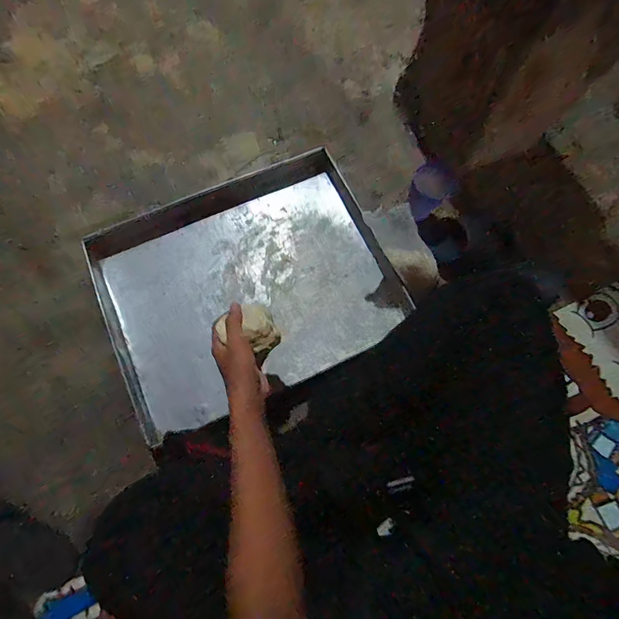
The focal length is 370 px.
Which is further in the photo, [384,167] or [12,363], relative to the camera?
[384,167]

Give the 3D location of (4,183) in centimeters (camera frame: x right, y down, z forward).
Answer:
(-62.5, -25.8, 76.3)

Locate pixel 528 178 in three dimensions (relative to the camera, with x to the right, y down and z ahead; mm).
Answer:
(414, -247, 705)

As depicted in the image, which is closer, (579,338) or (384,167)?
(579,338)

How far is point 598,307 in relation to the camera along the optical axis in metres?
0.751

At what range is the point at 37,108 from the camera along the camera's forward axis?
80.5 centimetres

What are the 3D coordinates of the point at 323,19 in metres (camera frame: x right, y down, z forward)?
(0.032, -0.669, 0.858)

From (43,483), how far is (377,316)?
26.11 inches

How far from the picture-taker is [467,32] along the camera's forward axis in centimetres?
57.8

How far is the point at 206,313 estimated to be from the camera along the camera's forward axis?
709 millimetres

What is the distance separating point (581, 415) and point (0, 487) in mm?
1008

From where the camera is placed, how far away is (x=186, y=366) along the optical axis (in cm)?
68.7

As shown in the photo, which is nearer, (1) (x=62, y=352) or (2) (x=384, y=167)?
(1) (x=62, y=352)

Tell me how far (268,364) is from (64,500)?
42.7cm

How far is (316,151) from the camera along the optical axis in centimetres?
78.0

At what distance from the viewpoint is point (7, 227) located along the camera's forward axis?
2.466 feet

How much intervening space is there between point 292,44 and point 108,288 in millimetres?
698

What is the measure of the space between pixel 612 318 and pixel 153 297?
91.2 cm

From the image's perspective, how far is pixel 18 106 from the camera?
798 mm

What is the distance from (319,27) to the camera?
33.70 inches

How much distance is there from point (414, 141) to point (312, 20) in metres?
0.371
